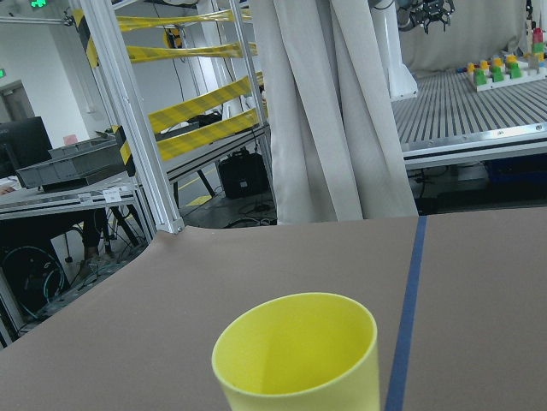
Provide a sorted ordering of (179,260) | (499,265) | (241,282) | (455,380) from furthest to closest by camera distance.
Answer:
(179,260) → (241,282) → (499,265) → (455,380)

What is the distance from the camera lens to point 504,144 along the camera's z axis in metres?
0.963

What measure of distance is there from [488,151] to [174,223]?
78.9 centimetres

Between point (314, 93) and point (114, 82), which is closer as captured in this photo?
point (114, 82)

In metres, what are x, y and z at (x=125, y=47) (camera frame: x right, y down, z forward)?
(-0.220, -0.237, 0.587)

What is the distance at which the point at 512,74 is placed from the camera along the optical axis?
63.94 inches

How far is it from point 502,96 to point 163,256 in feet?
4.499

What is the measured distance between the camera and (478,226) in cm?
44.3

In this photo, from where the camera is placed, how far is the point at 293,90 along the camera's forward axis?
104.5 cm

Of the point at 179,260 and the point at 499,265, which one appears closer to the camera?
the point at 499,265

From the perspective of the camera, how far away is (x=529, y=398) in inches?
8.92

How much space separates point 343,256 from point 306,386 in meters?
0.236

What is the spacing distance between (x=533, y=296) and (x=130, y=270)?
1.557 feet

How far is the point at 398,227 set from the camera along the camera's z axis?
0.489 meters

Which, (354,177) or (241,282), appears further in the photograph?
(354,177)

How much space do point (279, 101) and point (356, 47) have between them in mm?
237

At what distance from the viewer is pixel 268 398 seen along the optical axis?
0.151 meters

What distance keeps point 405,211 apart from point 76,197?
1.255 meters

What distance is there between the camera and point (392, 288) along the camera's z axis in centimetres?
36.5

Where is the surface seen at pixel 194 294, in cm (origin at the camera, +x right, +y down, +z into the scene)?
(-8.9, 9.7, 44.3)

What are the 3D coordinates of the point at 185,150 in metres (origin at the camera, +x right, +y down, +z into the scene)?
(-0.391, -0.255, 1.766)

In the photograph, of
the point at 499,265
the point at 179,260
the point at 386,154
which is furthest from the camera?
the point at 386,154

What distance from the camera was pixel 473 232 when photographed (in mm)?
432
